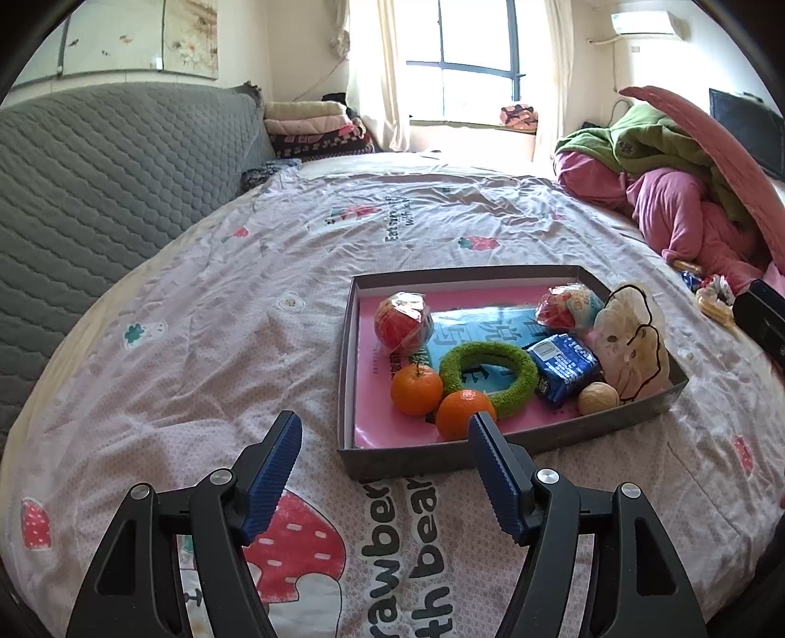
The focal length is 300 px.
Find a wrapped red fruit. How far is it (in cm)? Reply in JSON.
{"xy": [402, 324], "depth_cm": 23.8}
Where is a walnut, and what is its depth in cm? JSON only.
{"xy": [598, 400], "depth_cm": 17.7}
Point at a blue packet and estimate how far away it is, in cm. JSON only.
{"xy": [564, 360], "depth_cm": 21.3}
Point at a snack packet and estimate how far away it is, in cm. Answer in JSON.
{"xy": [564, 306], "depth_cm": 25.4}
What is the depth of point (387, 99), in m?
1.977
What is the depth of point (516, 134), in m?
2.283
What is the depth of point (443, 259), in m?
0.433
